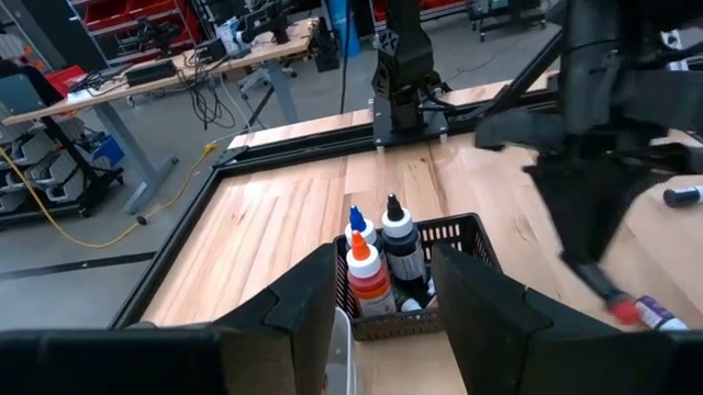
(1) Suppose the left side of the image were blacked out. Would the part of the basket at (457, 230) be hidden?
Solution: no
(2) If this image were split down the middle into two tiles, which tile would lack the part of the basket at (457, 230), right or left?
Solution: left
